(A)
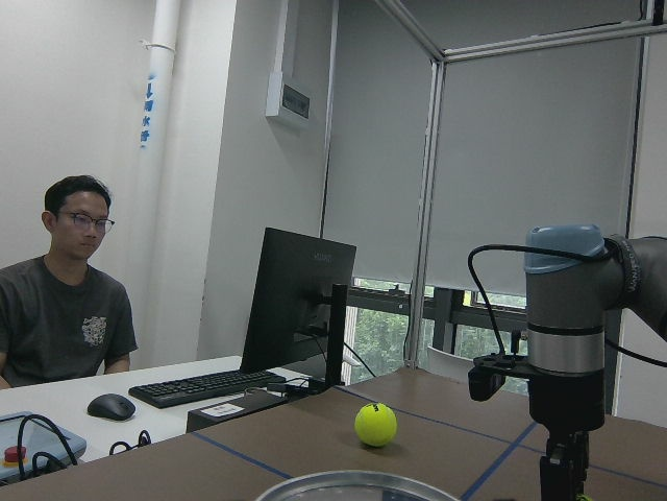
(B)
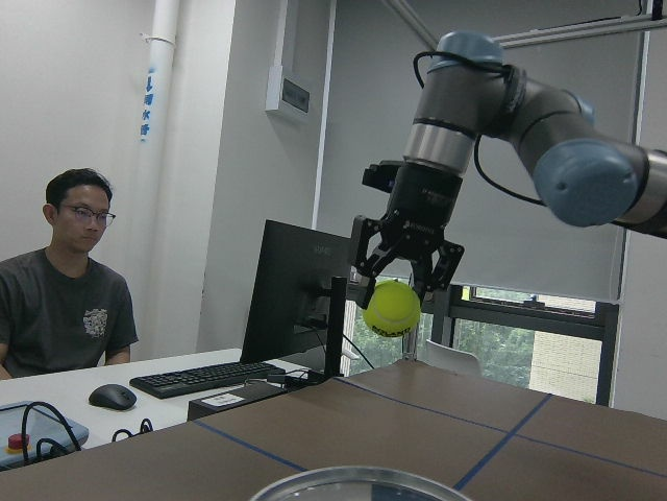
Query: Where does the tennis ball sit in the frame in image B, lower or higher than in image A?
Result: Higher
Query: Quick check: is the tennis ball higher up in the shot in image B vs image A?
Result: Yes
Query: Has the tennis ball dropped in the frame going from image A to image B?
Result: No
